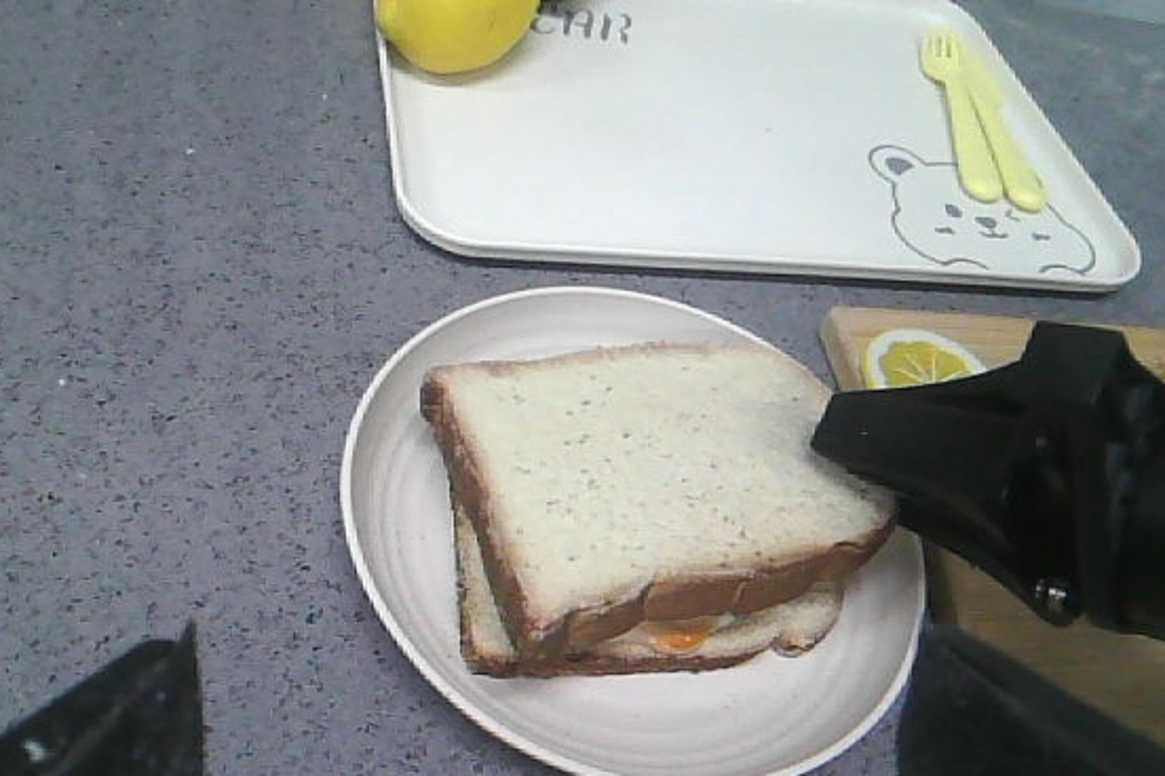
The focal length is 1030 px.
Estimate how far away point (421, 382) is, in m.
0.365
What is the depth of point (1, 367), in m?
0.349
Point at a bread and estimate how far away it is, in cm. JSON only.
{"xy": [638, 483], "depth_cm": 31.5}
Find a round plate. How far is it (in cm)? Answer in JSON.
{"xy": [750, 726], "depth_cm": 32.4}
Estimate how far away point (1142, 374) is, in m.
0.239
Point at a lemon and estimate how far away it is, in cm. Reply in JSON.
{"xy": [446, 36], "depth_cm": 47.4}
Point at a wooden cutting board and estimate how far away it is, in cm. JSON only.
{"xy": [1130, 675], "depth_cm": 35.8}
